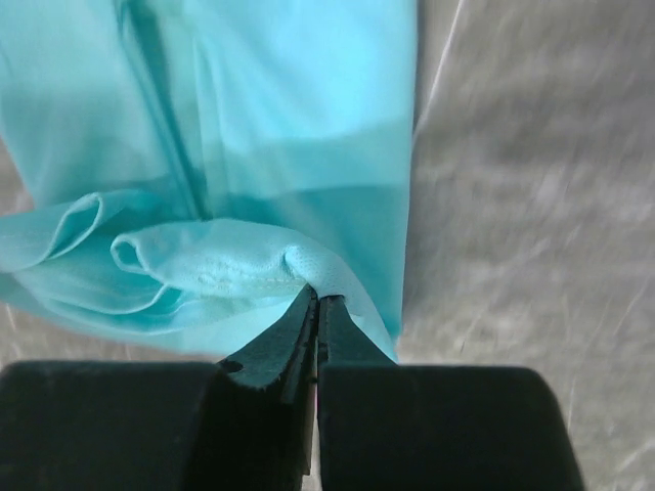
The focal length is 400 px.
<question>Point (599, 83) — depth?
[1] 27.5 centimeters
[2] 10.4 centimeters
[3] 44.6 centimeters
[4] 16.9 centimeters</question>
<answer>4</answer>
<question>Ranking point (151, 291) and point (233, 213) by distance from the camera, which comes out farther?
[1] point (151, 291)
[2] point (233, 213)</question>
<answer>2</answer>
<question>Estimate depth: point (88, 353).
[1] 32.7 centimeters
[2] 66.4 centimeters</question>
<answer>1</answer>
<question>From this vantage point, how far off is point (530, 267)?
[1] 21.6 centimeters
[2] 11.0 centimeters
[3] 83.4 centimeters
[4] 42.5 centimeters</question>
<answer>1</answer>
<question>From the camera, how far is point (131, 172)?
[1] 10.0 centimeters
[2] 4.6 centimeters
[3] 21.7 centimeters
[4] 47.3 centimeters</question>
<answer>3</answer>
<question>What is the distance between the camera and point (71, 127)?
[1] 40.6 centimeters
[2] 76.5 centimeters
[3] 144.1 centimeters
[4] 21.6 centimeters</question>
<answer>4</answer>
